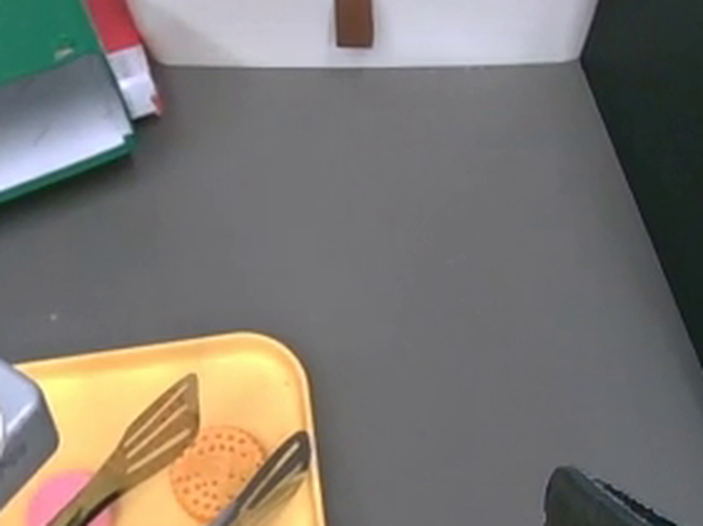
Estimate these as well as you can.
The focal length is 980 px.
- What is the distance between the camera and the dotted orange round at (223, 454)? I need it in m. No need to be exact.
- 0.48 meters.
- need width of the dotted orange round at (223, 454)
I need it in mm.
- 33 millimeters.
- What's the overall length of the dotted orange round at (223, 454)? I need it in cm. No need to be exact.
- 5 centimeters.
